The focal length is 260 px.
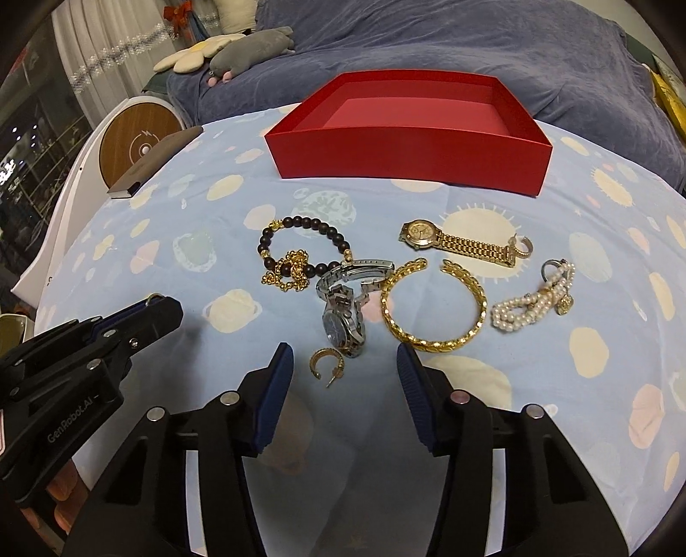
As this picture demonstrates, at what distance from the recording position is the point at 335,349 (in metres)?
0.136

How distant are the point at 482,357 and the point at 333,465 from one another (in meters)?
0.091

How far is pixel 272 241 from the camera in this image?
0.192 meters

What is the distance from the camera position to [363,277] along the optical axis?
0.525 feet

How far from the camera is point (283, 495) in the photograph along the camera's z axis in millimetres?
93

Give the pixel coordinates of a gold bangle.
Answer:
[433,304]

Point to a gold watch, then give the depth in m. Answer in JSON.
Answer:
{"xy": [463, 242], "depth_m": 0.159}

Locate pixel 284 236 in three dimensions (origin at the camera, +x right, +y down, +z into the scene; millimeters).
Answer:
(-44, -31, 193)

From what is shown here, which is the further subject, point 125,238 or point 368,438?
point 125,238

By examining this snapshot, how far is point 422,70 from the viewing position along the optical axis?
0.928 feet

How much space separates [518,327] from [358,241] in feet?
0.375

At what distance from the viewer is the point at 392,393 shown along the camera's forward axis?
11.7 cm

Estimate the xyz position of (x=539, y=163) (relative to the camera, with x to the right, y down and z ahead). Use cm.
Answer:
(15.0, -8.7, 14.6)

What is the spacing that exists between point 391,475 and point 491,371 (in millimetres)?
70

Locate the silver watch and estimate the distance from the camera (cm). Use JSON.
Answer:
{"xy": [343, 324], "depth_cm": 12.7}

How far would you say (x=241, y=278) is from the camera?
17.6cm

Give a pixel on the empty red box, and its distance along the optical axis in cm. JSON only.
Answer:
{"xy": [412, 146], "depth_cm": 17.7}

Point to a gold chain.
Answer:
(296, 253)

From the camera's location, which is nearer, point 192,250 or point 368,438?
point 368,438

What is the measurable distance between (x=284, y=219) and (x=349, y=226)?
5.1 centimetres

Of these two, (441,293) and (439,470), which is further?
(441,293)

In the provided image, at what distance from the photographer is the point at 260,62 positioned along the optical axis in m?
0.848

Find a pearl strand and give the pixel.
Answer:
[536,302]
